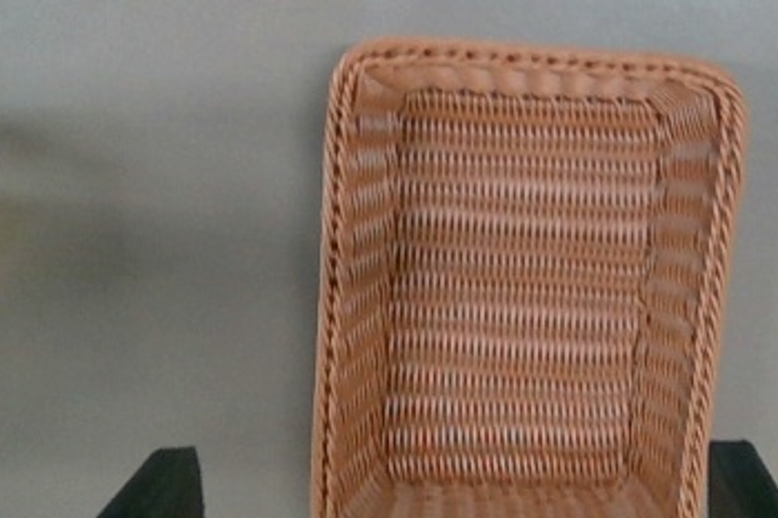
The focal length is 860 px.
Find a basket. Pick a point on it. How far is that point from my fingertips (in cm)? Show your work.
Where the fingertips would meet: at (455, 459), depth ≈ 16.4 cm
Basket: at (530, 301), depth ≈ 57.5 cm
Forward = object depth − fingertip depth = 57.5 − 16.4 = 41.1 cm
Right of the fingertips ≈ 2.3 cm
Down from the fingertips ≈ 4.4 cm
Distance = √(forward² + right² + down²) = √(41.1² + 2.3² + 4.4²) = 41.4 cm
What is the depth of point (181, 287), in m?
0.57
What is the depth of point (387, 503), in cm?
58.5
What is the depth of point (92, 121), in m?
0.56
